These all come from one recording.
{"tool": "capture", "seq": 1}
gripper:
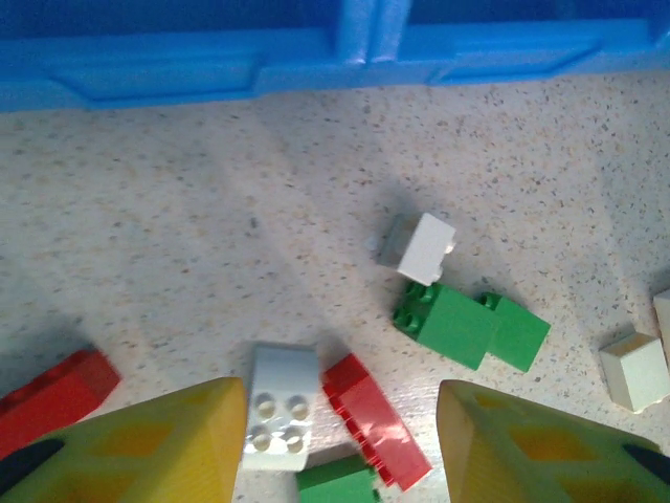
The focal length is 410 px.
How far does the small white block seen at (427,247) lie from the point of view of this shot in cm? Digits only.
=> 19.6
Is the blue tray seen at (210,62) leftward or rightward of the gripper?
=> left
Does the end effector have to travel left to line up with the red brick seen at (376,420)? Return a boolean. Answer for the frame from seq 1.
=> false
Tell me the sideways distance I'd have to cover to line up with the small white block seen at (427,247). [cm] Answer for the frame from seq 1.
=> 4.1 to the right
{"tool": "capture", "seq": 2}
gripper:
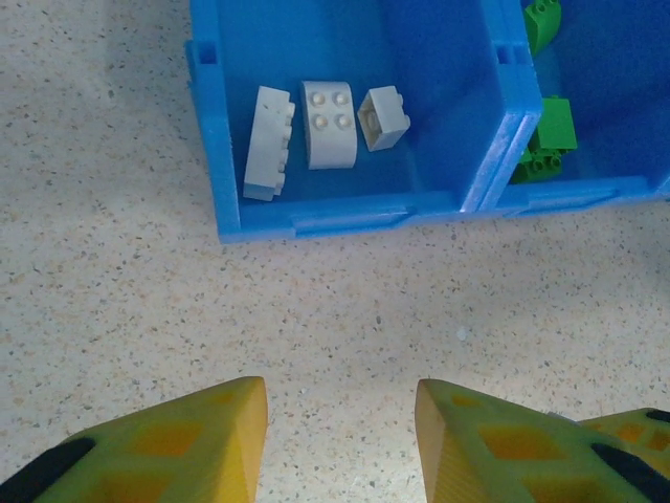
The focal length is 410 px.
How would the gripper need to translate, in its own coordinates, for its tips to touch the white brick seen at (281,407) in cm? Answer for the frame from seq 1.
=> 2.9 to the left, 8.4 down, 7.3 forward
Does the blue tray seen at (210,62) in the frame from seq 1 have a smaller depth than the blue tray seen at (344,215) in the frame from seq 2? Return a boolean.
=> true
